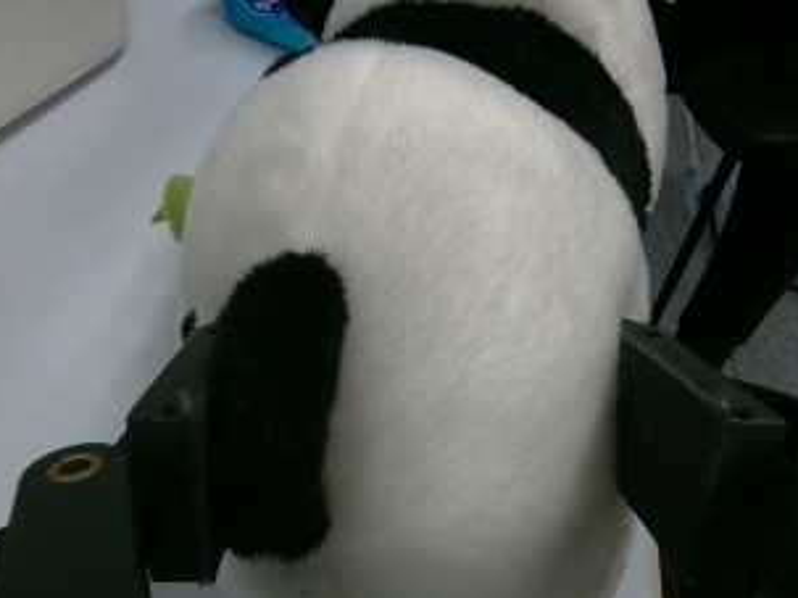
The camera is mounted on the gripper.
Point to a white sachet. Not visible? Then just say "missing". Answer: missing
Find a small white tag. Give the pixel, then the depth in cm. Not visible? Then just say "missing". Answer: missing
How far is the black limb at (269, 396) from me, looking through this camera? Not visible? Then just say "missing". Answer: Roughly 7.5 cm from the viewpoint.
